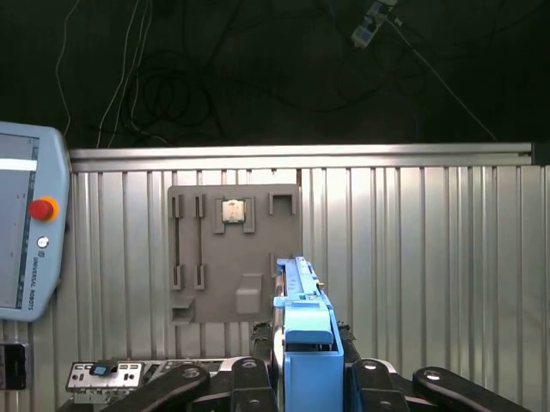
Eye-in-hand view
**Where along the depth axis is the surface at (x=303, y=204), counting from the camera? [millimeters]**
546 mm.

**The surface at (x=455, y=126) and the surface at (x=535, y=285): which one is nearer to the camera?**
The surface at (x=535, y=285).

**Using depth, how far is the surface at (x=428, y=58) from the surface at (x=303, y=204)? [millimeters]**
1173 mm.

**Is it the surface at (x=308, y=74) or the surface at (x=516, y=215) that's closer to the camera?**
The surface at (x=516, y=215).

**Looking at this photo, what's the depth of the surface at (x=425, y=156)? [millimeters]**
545 mm.

